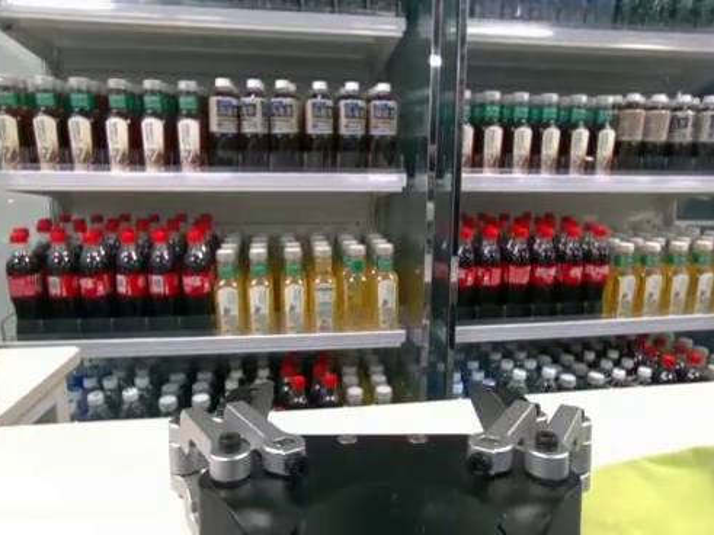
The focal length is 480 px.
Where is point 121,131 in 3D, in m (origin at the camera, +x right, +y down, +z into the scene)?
(-0.488, -0.280, 0.977)

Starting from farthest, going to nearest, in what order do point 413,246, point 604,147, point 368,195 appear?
point 368,195
point 604,147
point 413,246

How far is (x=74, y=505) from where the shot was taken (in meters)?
0.404

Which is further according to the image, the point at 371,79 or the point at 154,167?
the point at 371,79

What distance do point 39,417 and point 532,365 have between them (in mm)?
1095

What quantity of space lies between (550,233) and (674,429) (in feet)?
2.280

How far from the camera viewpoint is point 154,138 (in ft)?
3.252

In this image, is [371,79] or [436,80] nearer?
[436,80]

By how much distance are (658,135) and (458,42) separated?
2.017 feet

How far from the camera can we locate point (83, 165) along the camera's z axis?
97.8 centimetres

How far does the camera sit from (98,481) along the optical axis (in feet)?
1.428

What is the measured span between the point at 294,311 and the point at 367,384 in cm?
31.0

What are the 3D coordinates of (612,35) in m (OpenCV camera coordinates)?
(0.599, -0.542, 1.140)

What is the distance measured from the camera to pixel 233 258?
1.048m

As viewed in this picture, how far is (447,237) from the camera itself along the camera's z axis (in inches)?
39.55

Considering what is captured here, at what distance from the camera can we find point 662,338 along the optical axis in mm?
1413

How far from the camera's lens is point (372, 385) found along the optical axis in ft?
3.948

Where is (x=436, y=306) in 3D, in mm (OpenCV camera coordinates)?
(170, 83, 1031)

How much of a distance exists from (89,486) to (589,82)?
1.559 m

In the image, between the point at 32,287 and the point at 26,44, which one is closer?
the point at 32,287

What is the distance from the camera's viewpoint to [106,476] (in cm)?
44.3

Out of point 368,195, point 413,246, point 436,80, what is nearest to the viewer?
point 436,80

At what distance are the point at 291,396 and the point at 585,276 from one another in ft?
2.550
